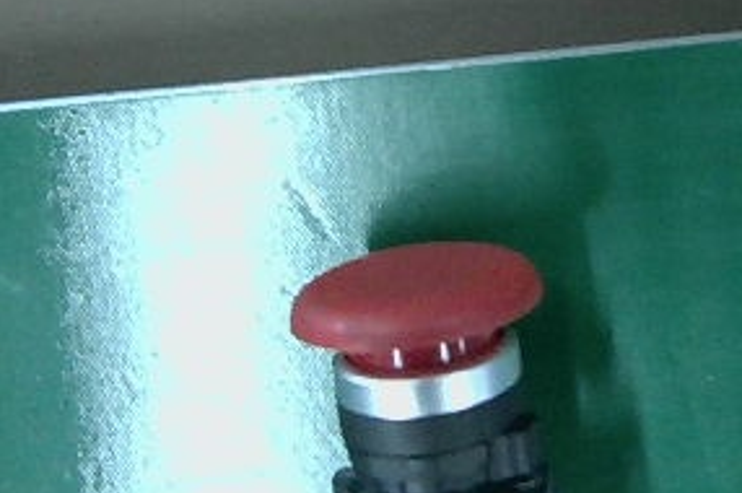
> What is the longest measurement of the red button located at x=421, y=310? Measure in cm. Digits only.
4.0
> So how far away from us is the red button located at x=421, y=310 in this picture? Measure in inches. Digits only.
7.2
